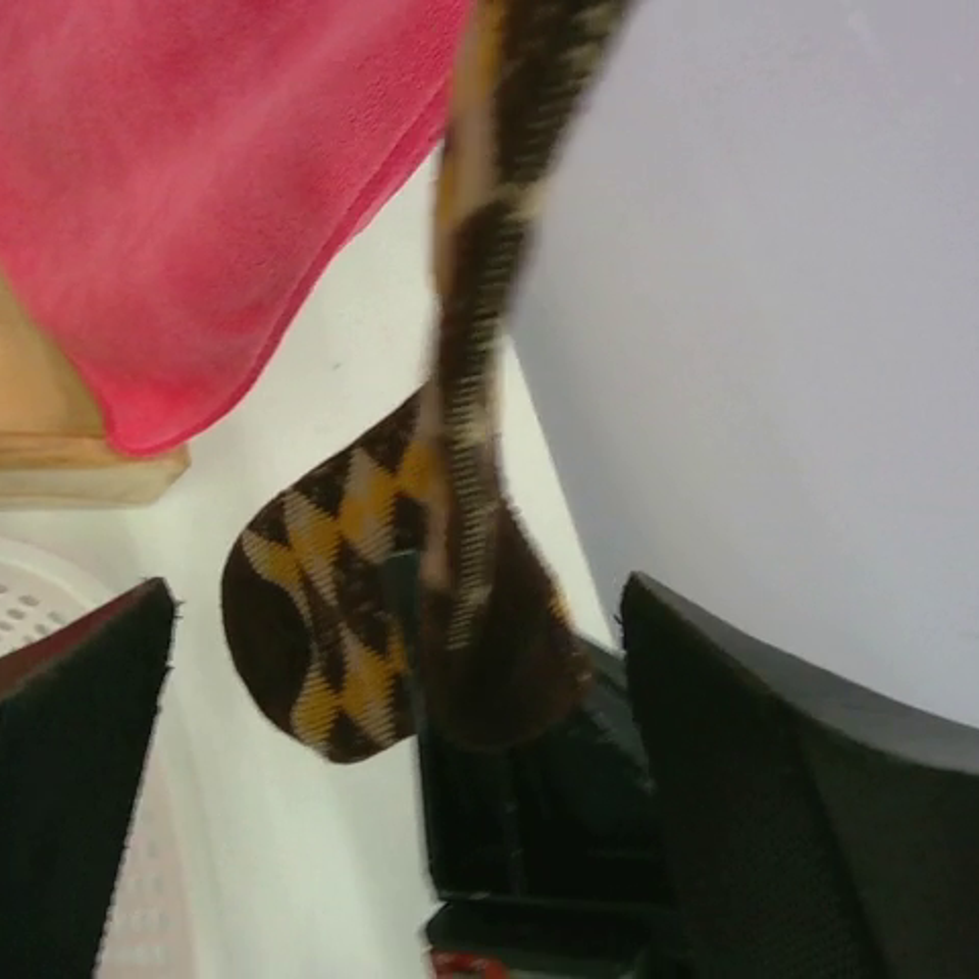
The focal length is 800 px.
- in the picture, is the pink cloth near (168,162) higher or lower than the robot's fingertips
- Higher
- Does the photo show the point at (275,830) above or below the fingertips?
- Below
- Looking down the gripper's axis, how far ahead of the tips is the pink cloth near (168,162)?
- 18.9 cm
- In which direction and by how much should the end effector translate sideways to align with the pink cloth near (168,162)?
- Left by 8.0 cm
